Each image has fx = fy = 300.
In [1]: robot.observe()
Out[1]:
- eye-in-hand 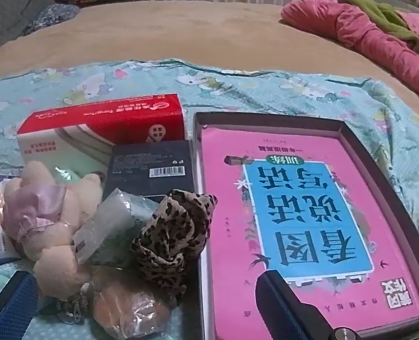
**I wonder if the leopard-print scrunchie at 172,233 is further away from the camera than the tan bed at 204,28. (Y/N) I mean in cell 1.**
N

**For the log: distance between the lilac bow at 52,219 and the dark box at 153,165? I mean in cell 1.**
about 9.7 cm

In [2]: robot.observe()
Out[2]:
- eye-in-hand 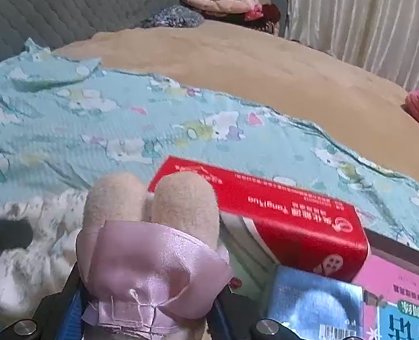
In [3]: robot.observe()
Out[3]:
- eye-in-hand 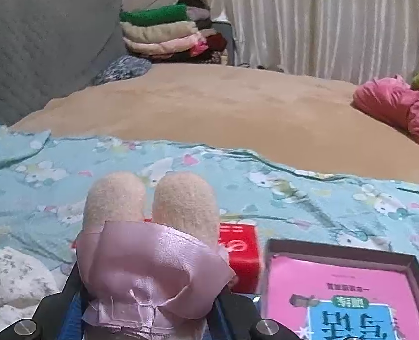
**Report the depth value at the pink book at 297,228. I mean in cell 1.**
about 28.6 cm

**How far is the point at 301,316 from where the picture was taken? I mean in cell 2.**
about 16.9 cm

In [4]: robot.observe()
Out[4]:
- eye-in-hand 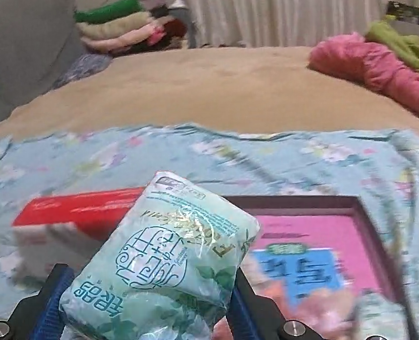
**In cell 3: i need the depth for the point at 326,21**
about 245.2 cm

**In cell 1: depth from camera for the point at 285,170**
about 35.8 cm

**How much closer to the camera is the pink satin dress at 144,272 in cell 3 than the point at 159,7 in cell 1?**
128.9 cm

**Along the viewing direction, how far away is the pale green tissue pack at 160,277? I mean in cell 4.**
about 9.0 cm

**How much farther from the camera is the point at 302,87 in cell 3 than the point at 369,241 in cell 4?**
102.6 cm

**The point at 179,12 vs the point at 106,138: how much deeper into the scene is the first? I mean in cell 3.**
about 109.5 cm

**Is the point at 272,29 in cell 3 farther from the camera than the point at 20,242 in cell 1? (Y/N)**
Y

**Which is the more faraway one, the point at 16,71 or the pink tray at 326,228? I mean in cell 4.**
the point at 16,71

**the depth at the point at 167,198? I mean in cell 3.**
about 9.9 cm

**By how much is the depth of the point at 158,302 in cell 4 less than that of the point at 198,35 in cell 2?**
104.9 cm

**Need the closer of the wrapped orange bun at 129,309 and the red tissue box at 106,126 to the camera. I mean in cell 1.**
the wrapped orange bun

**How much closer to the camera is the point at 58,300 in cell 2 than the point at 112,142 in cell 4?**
54.0 cm

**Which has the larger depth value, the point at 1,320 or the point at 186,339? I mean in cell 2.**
the point at 1,320

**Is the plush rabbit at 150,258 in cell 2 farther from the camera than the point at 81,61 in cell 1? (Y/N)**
N

